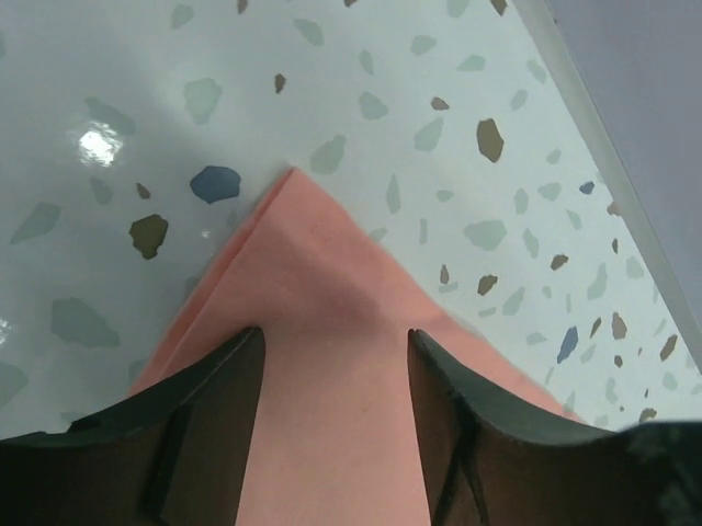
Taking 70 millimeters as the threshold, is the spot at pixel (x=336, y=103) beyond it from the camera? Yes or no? yes
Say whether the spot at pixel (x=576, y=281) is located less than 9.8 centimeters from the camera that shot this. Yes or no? no
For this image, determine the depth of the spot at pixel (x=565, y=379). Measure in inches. It's about 9.3 inches away.
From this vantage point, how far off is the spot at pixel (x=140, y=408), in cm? 8.0 centimeters.
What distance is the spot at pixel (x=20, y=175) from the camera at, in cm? Roughly 11.7 centimeters.
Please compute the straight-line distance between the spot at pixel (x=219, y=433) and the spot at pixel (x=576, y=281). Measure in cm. The distance is about 19.9 centimeters.
